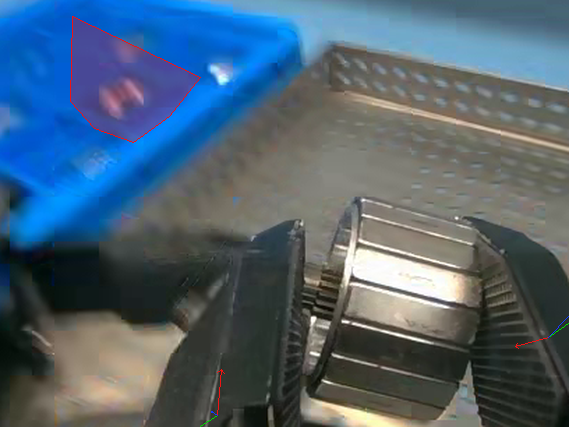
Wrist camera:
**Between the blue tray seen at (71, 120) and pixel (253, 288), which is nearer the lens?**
Pretty sure it's pixel (253, 288).

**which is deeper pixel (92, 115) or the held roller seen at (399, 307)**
It would be pixel (92, 115).

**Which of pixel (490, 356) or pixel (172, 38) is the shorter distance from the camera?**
That's pixel (490, 356).

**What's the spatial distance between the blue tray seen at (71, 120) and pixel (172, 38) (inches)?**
I get 4.4 inches.

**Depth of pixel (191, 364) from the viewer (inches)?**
Estimated at 2.6 inches.

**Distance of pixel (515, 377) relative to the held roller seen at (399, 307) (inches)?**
0.8 inches

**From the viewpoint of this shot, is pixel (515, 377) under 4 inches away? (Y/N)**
Y.

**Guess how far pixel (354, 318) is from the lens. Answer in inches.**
Approximately 3.3 inches.

